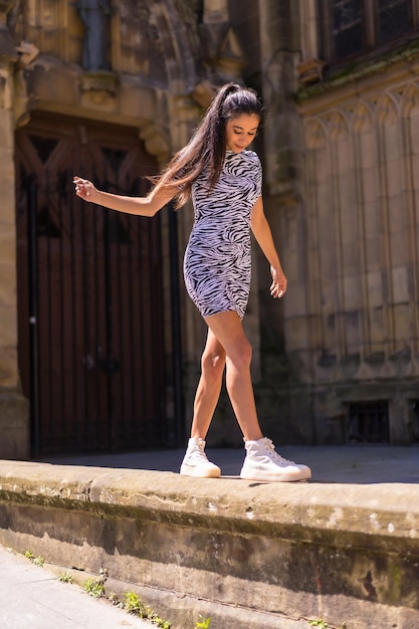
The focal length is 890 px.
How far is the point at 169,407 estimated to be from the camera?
9656mm

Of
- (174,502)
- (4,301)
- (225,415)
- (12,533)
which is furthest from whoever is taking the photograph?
(225,415)

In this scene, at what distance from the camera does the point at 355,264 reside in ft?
31.3

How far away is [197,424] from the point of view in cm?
392

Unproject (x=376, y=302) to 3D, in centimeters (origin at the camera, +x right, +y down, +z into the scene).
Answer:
(174, -12, 930)

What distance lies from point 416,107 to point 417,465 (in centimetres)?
428

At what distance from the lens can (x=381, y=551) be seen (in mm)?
2795

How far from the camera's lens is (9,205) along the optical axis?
8234 mm

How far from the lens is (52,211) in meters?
9.30

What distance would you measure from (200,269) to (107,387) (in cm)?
566

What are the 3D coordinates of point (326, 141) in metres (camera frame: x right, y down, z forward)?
(1.30, -1.93, 9.93)

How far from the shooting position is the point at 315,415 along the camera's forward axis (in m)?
9.68

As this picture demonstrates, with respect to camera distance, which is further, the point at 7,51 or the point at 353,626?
the point at 7,51

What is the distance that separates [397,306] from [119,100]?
3.66 meters

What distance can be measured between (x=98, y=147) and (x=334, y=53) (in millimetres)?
2845

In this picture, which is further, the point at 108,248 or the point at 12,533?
the point at 108,248

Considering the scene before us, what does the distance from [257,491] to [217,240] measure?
1.16 metres

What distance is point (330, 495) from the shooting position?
2.94 meters

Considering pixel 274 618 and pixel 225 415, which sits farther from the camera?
pixel 225 415

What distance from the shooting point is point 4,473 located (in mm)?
4801

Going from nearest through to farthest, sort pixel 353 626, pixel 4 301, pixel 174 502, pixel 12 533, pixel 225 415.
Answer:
pixel 353 626, pixel 174 502, pixel 12 533, pixel 4 301, pixel 225 415

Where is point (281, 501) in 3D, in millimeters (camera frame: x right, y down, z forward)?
(249, 646, 3076)

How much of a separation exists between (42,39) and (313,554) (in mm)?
7481
